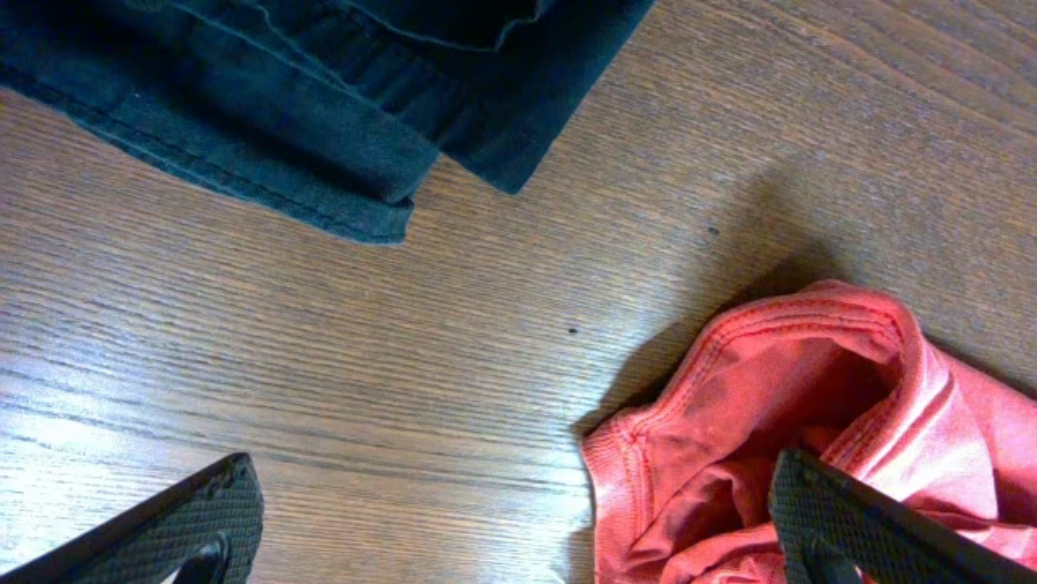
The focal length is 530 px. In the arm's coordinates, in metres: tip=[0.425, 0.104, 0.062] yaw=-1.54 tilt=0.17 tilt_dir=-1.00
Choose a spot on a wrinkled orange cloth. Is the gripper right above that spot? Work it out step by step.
Wrinkled orange cloth: pixel (815, 373)
Where the gripper would land: (484, 320)
Gap right in the picture ≈ 0.107 m
Gap up in the picture ≈ -0.019 m
Picture right, in the arm's axes = (cos(yaw), sin(yaw)) = (cos(-1.54), sin(-1.54)) = (0.031, -1.000)
Picture up, in the arm's axes = (-sin(yaw), cos(yaw)) = (1.000, 0.031)
Move = gap right · picture right + gap up · picture up = 0.107 · (0.031, -1.000) + (-0.019) · (1.000, 0.031) = (-0.016, -0.108) m
Target = tip + move = (0.425, 0.104) + (-0.016, -0.108) = (0.409, -0.004) m
Distance to move = √((-0.016)² + (-0.108)²) = 0.109 m
Lined up (within 0.02 m)? 0.109 ≥ 0.02, so no
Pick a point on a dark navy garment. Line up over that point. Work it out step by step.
Dark navy garment: pixel (297, 103)
Where the gripper would land: (484, 320)
Gap right in the picture ≈ -0.038 m
Gap up in the picture ≈ 0.063 m
Picture right, in the arm's axes = (cos(yaw), sin(yaw)) = (cos(-1.54), sin(-1.54)) = (0.031, -1.000)
Picture up, in the arm's axes = (-sin(yaw), cos(yaw)) = (1.000, 0.031)
Move = gap right · picture right + gap up · picture up = -0.038 · (0.031, -1.000) + 0.063 · (1.000, 0.031) = (0.062, 0.040) m
Target = tip + move = (0.425, 0.104) + (0.062, 0.040) = (0.487, 0.144) m
Distance to move = √(0.062² + 0.040²) = 0.074 m
Lined up already (within 0.02 m)? 0.074 ≥ 0.02, so no
